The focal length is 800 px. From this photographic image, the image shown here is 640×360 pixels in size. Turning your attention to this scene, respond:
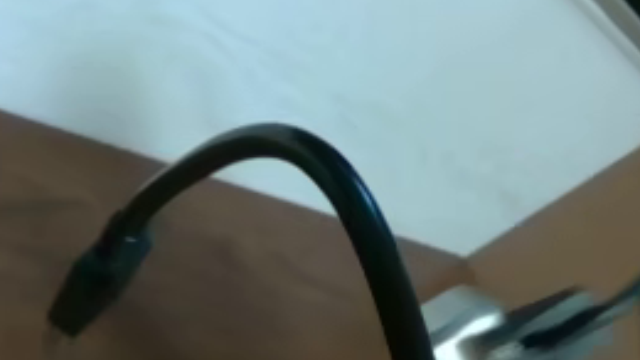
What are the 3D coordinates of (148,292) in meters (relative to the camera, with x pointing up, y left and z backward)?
(-0.088, 0.130, -0.648)

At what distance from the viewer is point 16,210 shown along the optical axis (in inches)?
23.55

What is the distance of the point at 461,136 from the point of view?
855 mm

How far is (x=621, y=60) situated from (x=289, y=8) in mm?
390

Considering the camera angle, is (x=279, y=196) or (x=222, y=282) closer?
(x=222, y=282)

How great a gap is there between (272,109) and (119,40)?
0.522ft

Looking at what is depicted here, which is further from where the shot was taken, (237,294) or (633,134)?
(633,134)

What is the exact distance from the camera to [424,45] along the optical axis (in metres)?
0.710

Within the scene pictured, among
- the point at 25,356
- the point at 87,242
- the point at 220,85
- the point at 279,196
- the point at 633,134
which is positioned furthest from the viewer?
the point at 633,134

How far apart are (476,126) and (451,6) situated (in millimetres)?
199

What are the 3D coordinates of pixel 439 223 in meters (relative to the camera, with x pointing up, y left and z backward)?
(-0.055, -0.154, -1.012)

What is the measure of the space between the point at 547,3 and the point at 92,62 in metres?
0.387

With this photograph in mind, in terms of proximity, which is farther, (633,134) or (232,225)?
(633,134)

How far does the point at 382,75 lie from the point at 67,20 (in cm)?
27.0

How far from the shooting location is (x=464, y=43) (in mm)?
720

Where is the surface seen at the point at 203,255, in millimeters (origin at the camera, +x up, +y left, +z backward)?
(-66, 99, -719)

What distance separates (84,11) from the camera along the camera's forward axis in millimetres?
582

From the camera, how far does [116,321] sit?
609 mm

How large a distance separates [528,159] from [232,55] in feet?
1.416

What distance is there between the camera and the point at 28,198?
612mm

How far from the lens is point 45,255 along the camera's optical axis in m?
0.595

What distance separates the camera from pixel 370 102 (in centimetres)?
75.9

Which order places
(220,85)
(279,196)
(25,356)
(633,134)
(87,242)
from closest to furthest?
(25,356), (87,242), (220,85), (279,196), (633,134)
